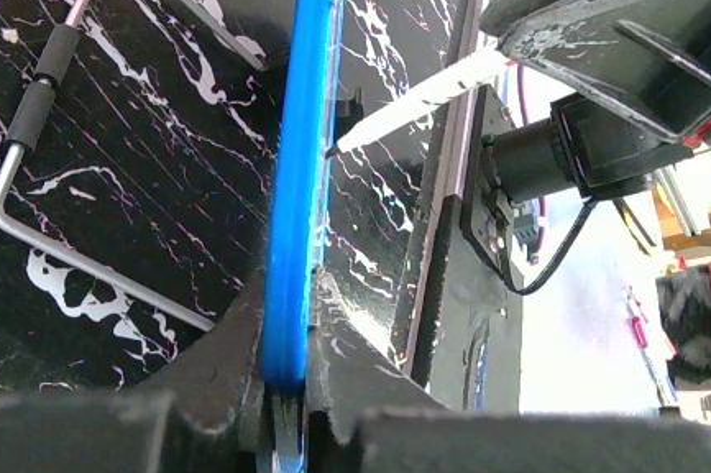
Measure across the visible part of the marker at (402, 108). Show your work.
Physical size ≈ 6.4 cm
Edge pixels: (337, 144), (503, 55)
Size in the image = sqrt((503 - 337)^2 + (144 - 55)^2) = 188 px
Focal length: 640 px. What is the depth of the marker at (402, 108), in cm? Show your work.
Distance from the camera = focal length * physical size / size in the image = 640 * 6.4 / 188 = 21.8 cm
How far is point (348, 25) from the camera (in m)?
0.446
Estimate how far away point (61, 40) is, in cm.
25.2
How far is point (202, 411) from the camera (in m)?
0.077
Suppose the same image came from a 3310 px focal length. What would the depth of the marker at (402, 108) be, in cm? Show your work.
Distance from the camera = focal length * physical size / size in the image = 3310 * 6.4 / 188 = 112.7 cm
